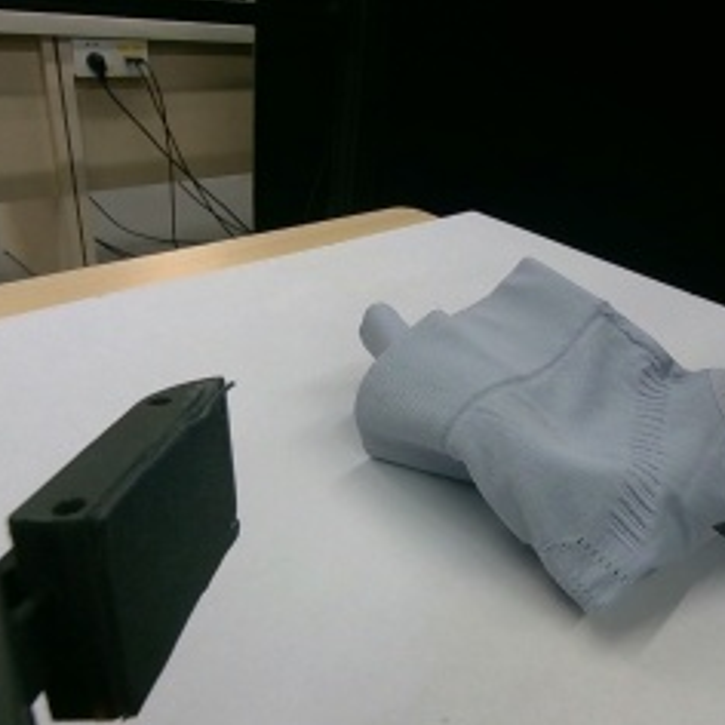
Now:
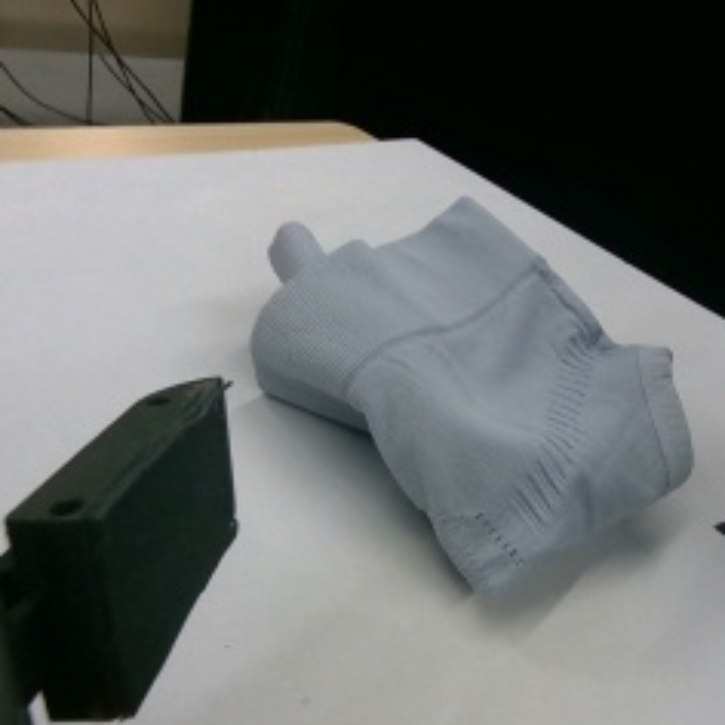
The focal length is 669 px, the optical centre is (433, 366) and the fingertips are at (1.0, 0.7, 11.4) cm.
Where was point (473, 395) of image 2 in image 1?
[559, 432]
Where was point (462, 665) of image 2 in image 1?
[584, 680]
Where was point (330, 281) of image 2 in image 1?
[416, 349]
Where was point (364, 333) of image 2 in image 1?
[453, 390]
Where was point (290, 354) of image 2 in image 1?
[390, 418]
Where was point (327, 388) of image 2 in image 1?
[427, 443]
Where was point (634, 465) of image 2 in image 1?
[721, 479]
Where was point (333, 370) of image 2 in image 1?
[430, 426]
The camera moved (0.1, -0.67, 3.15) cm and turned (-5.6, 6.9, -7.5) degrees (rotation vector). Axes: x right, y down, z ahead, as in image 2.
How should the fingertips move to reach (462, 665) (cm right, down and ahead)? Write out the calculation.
In image 1: (584, 680)
Lens distortion: small
Corrected for the turn = (584, 680) rotated by (5.6, -6.9, 7.5) degrees = (462, 610)
Disparity in y = 610 - 665 = -55 px
Pixels from centre = 610 - 366 = 244 px
Depth = (focal length × move down - pixels from centre × move ahead) / disparity = (669 × (-0.67) - 244 × 3.15) / (-55) = (-448.23 - 768.6) / (-55) = -1216.83 / (-55) = 22.1 cm
Right of the camera = (x - centre x) × depth / focal length = (462 - 433) × 22.1 / 669 = 1.0 cm
Down from the camera = (y - centre y) × depth / focal length = (665 - 366) × 22.1 / 669 = 9.9 cm
From the fingertips = (right, down, depth) - fingertips = (1.0, 9.9, 22.1) - (1.0, 0.7, 11.4) = (0.0, 9.2, 10.7) cm
Is that point where the fingertips would close? no
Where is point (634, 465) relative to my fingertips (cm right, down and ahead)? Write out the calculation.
In image 1: (721, 479)
Lens distortion: small
Corrected for the turn = (721, 479) rotated by (5.6, -6.9, 7.5) degrees = (615, 439)
Disparity in y = 439 - 465 = -26 px
Pixels from centre = 439 - 366 = 73 px
Depth = (focal length × move down - pixels from centre × move ahead) / disparity = (669 × (-0.67) - 73 × 3.15) / (-26) = (-448.23 - 229.95) / (-26) = -678.18 / (-26) = 26.1 cm
Right of the camera = (x - centre x) × depth / focal length = (634 - 433) × 26.1 / 669 = 7.8 cm
Down from the camera = (y - centre y) × depth / focal length = (465 - 366) × 26.1 / 669 = 3.9 cm
From the fingertips = (right, down, depth) - fingertips = (7.8, 3.9, 26.1) - (1.0, 0.7, 11.4) = (6.8, 3.2, 14.7) cm
Is that point where the fingertips would close? no
